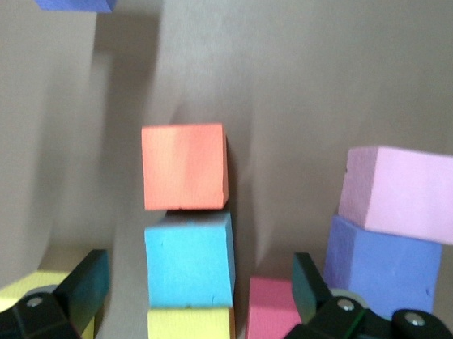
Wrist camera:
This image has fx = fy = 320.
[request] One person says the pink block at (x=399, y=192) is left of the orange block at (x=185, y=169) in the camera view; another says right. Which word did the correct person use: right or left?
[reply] Right
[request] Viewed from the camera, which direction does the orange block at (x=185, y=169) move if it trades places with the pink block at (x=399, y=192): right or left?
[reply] Right
